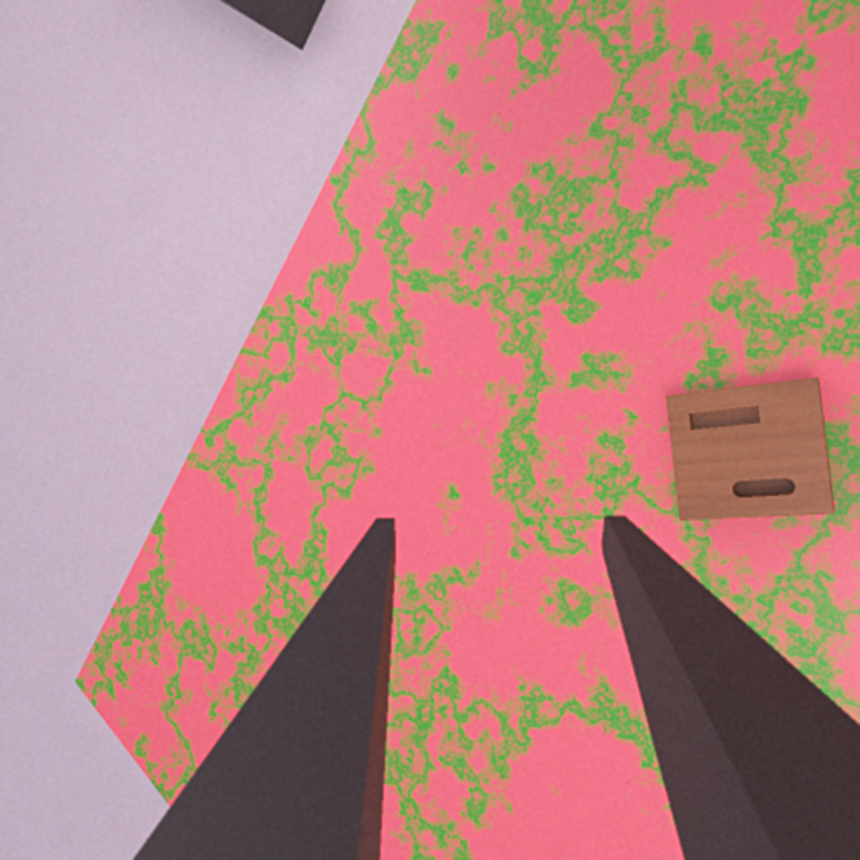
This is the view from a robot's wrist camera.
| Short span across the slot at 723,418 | 0.9 cm |
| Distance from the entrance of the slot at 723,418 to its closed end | 0.9 cm |
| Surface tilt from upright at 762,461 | 90 deg |
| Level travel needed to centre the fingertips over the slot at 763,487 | 2.6 cm |
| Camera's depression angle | 61 deg |
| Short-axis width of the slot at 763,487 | 0.9 cm |
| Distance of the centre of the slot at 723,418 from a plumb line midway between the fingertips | 1.7 cm |
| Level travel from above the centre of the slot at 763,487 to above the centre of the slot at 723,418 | 4.2 cm |
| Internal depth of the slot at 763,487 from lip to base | 1.4 cm |
